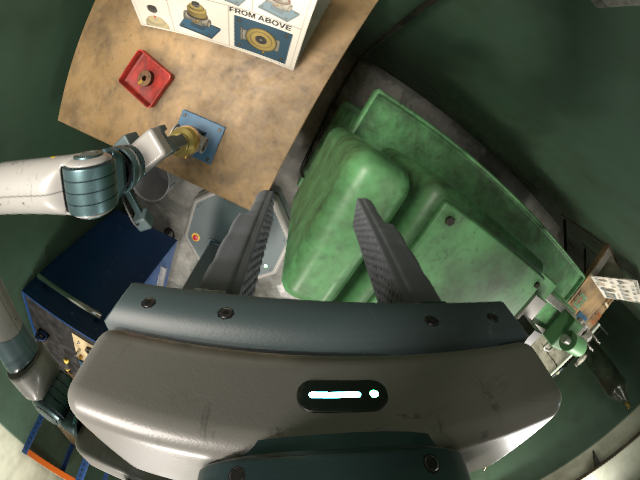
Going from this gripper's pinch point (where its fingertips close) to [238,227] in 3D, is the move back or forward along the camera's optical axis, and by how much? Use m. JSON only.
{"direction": "back", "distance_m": 0.067}

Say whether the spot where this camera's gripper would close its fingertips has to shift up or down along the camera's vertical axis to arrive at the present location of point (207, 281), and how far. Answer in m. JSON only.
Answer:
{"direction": "down", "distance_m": 0.039}

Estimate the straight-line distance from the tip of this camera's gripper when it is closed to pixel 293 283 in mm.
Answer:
232

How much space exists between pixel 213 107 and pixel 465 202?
0.563 metres

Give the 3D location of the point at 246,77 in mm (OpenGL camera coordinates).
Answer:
(-166, 367, -544)

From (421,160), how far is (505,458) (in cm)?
361.5

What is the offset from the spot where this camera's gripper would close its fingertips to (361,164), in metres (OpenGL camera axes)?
(0.057, 0.072, -0.136)

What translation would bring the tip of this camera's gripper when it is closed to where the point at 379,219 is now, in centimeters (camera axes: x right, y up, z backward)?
(4.1, -1.0, 3.8)

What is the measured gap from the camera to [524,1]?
9.45 inches

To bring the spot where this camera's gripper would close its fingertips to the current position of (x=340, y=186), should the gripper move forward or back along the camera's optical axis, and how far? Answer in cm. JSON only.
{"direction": "forward", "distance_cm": 15.4}

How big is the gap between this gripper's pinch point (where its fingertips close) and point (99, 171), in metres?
0.248

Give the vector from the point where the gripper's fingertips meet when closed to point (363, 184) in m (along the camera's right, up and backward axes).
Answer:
(0.059, 0.047, -0.141)

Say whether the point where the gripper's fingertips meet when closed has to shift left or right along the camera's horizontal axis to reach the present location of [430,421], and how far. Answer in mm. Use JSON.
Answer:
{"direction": "right", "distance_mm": 27}

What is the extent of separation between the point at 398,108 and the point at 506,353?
752 millimetres

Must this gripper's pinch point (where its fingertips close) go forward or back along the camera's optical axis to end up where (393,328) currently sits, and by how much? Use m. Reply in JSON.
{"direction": "back", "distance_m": 0.135}

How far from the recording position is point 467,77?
0.707 meters

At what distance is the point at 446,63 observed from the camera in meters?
0.709

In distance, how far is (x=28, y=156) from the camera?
52.9cm

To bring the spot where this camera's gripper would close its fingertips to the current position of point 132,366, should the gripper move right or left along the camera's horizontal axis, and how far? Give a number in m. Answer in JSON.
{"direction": "left", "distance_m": 0.038}

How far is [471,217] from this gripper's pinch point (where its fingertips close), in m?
0.249
